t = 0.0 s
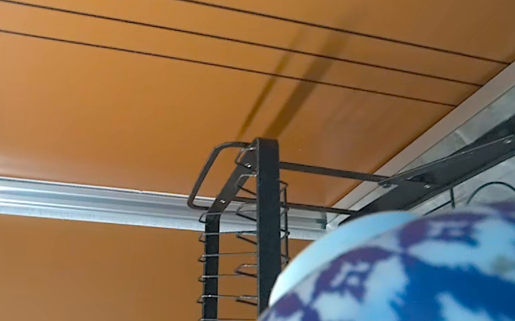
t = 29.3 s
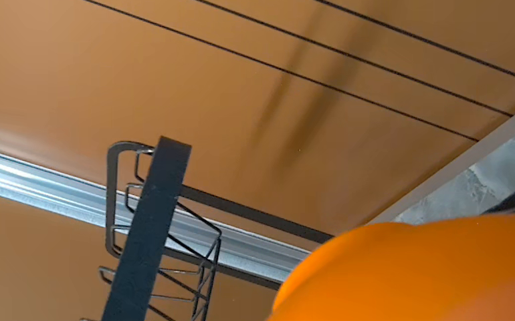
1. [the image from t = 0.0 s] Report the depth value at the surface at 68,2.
I'd estimate 15.5 inches.
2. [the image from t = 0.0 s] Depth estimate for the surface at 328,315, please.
2.5 inches, roughly.
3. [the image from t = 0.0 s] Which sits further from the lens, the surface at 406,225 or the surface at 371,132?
It's the surface at 371,132.
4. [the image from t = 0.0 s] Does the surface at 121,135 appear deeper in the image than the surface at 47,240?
No.
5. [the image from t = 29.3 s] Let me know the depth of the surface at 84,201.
Its depth is about 25.2 inches.
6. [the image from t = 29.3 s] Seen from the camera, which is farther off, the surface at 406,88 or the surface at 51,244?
The surface at 51,244 is the more distant one.
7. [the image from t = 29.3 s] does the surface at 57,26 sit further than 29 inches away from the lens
No.
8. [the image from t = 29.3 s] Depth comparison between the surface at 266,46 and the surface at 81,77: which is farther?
The surface at 81,77 lies farther out.
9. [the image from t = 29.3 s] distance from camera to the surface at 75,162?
The depth is 23.7 inches.
